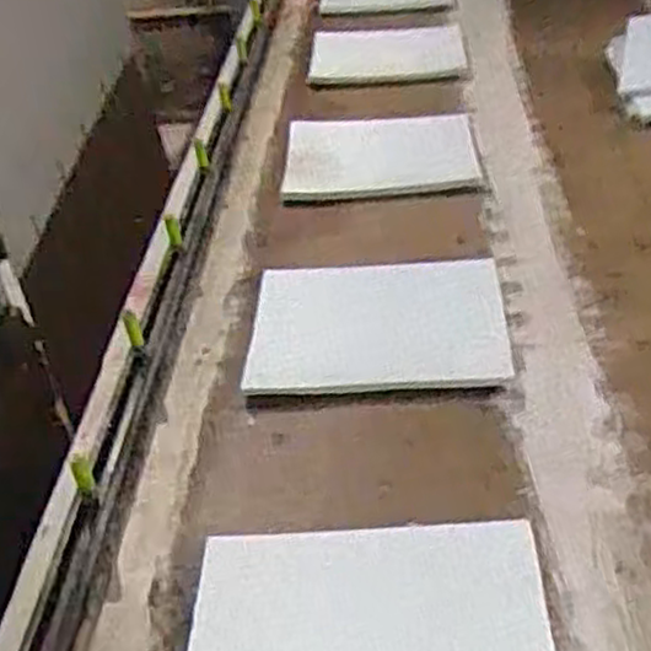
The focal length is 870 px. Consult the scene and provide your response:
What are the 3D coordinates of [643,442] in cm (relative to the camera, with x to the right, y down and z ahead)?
(28.6, 10.6, 77.3)

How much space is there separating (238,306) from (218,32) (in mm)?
1637

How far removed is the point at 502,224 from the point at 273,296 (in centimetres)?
29.5

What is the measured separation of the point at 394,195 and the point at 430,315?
244 millimetres

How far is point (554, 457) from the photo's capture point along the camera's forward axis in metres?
0.77

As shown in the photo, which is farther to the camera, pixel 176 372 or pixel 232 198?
pixel 232 198

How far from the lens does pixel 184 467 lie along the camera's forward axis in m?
0.81

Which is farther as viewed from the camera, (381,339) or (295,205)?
(295,205)

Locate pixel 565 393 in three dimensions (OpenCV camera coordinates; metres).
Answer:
(0.229, 0.065, 0.823)

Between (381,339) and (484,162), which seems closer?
(381,339)

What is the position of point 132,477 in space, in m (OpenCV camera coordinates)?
(-0.169, 0.132, 0.792)

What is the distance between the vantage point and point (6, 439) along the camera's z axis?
3.839 ft

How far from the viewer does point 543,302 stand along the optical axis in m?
0.93

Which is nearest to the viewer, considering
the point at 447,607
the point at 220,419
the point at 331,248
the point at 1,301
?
the point at 447,607

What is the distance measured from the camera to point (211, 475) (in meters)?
0.80

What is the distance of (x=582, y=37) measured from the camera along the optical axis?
1.62 m

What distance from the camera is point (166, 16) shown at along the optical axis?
2333mm

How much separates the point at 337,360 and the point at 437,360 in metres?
0.10

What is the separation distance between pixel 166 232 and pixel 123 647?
0.47 m

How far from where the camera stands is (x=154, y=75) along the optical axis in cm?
243.3

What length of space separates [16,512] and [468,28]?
1.02m

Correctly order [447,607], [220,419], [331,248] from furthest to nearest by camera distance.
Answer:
[331,248], [220,419], [447,607]

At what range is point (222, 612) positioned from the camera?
0.70 meters
